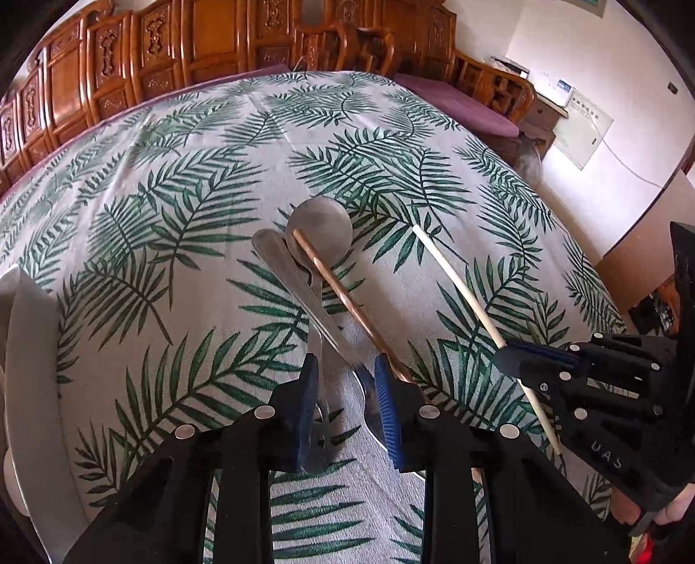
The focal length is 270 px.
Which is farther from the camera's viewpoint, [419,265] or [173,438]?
[419,265]

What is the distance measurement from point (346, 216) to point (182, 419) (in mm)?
157

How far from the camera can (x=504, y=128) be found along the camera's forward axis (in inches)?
28.76

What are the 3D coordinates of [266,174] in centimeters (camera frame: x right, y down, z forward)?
(-7.1, -10.6, 20.9)

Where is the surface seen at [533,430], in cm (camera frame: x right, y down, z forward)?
(12.2, 8.9, 12.7)

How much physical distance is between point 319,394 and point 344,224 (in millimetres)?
105

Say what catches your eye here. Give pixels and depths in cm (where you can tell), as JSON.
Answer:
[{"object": "grey tray", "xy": [26, 369]}, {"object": "metal spoon", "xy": [319, 229], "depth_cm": 16.7}, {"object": "brown chopstick", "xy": [339, 290], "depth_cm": 15.2}, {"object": "fork", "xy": [278, 256], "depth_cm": 16.2}]

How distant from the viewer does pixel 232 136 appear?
9.51 inches

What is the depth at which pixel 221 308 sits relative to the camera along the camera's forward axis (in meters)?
0.14

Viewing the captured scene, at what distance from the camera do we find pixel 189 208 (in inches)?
7.09

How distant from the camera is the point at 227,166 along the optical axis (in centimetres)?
21.1

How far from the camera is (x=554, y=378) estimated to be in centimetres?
10.5

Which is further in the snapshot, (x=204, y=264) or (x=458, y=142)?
(x=458, y=142)

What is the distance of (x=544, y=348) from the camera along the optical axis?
0.13m

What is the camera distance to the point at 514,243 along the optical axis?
21.0 centimetres

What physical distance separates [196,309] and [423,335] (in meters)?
0.14

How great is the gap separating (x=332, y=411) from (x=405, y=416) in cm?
5.7
